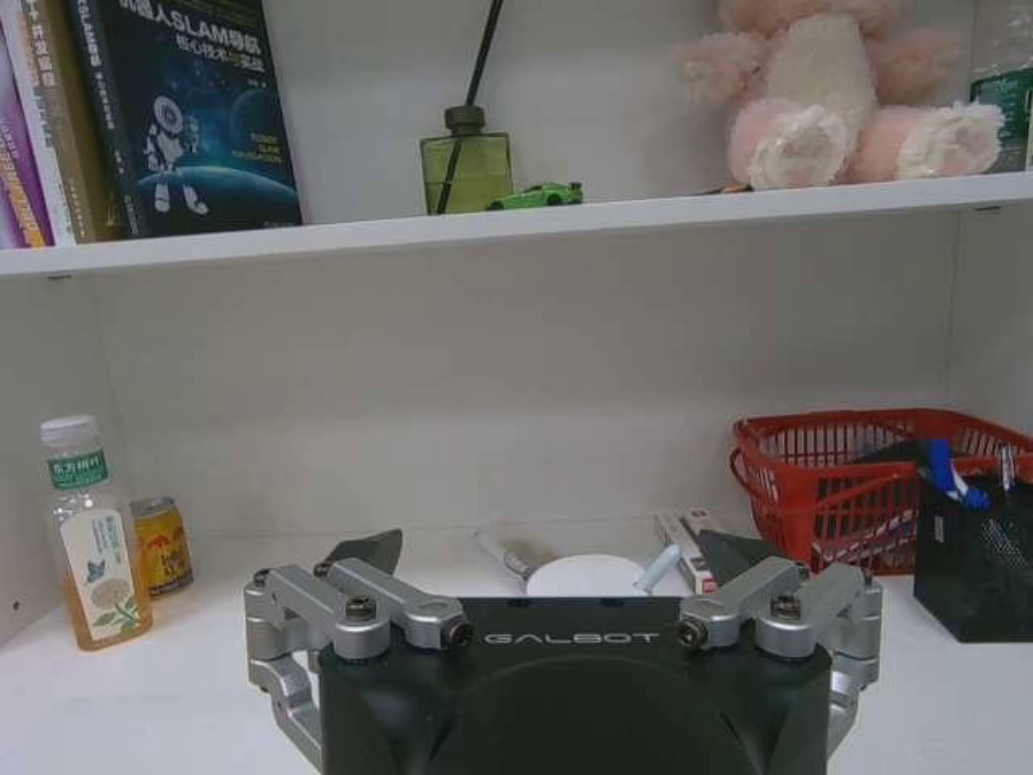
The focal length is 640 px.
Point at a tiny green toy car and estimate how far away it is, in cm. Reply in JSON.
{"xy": [536, 196], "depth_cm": 50.9}
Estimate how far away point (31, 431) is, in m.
0.623
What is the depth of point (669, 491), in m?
0.743
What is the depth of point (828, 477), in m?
0.546
